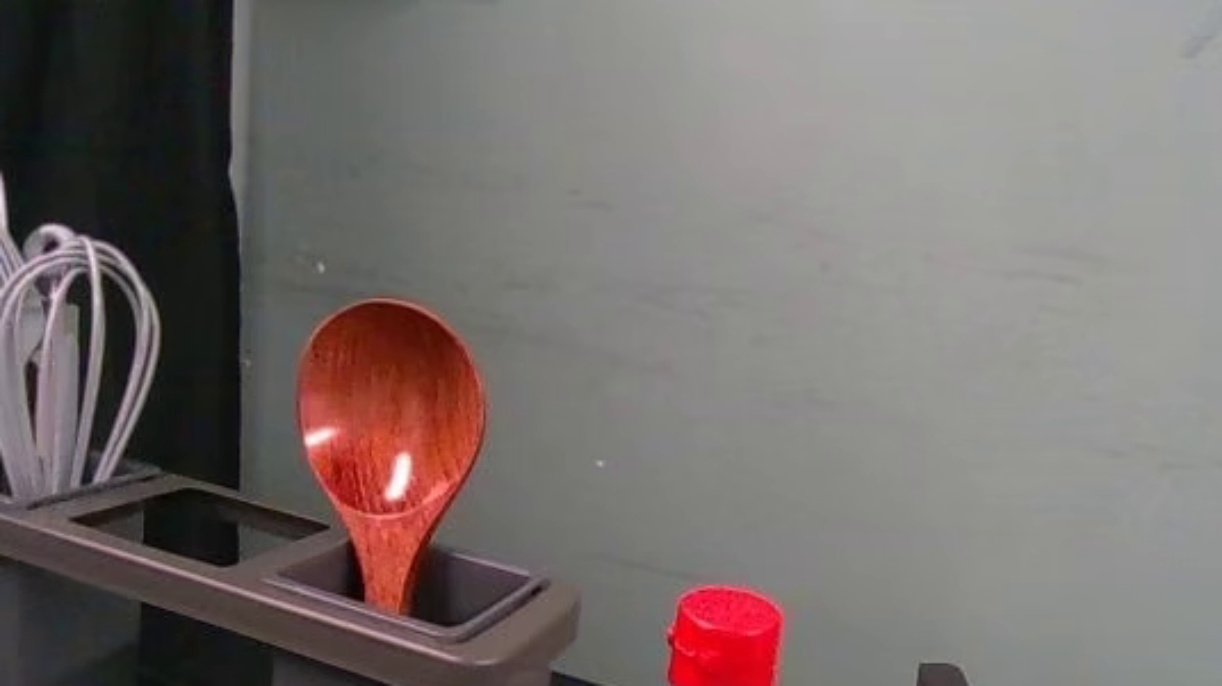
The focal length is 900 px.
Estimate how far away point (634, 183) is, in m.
0.80
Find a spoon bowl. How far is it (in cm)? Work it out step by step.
Position in the image: (393, 411)
Edge pixels: (320, 483), (484, 414)
Size in the image = √((484 − 320)² + (483 − 414)²) = 178 px
True size ≈ 5.6 cm
Distance = focal length × true size ÷ size in the image = 900 × 5.6 ÷ 178 = 28.3 cm
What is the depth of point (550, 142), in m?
0.82
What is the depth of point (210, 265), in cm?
89.5
